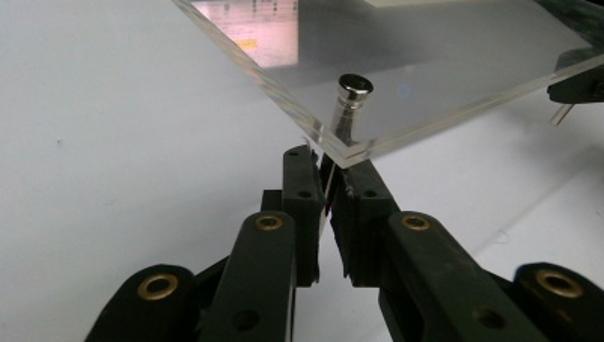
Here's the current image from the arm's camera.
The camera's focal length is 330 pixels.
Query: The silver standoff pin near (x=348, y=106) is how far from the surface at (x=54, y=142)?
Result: Approximately 4.7 inches
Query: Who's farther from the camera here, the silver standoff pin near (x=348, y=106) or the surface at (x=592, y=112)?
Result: The surface at (x=592, y=112)
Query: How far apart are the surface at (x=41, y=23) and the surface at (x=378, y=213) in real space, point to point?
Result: Approximately 7.6 inches
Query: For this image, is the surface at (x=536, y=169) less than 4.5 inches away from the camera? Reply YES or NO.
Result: NO
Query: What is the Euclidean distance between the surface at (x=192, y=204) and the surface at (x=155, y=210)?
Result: Approximately 0.5 inches
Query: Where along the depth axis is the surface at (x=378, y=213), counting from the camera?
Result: Approximately 3.1 inches
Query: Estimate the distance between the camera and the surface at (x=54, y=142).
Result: Approximately 5.2 inches
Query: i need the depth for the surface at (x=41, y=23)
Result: Approximately 6.5 inches
